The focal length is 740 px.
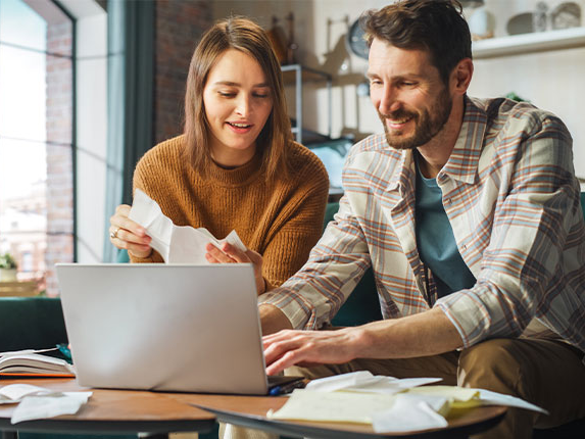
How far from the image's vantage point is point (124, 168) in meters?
4.50

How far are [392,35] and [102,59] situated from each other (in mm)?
3556

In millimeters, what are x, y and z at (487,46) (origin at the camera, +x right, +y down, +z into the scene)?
(1166, -1035, 4384)

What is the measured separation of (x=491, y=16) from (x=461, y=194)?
3.26 m

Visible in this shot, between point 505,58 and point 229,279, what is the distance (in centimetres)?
401

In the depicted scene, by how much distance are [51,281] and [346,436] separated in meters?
4.18

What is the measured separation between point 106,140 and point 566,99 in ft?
9.25

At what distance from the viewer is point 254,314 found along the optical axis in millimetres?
977

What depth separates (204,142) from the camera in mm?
1979

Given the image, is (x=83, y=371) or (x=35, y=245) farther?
(x=35, y=245)

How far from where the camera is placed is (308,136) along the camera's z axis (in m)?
5.08

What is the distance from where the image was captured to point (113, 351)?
3.52 ft

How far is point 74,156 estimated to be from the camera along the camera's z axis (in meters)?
4.74

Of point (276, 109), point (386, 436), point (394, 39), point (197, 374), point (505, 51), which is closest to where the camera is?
point (386, 436)

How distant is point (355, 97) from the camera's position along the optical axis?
504 centimetres

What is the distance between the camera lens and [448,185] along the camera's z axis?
5.06 ft

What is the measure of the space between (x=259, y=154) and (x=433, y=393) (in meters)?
1.18

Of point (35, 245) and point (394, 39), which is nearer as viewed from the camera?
point (394, 39)

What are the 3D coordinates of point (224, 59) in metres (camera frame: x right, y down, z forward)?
(-0.18, -0.42, 1.91)

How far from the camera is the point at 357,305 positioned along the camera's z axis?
7.25 feet

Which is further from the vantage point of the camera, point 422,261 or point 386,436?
point 422,261

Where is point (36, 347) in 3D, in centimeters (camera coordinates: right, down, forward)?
(-75, 38, 217)

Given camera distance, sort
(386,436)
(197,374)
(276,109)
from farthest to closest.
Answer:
(276,109)
(197,374)
(386,436)
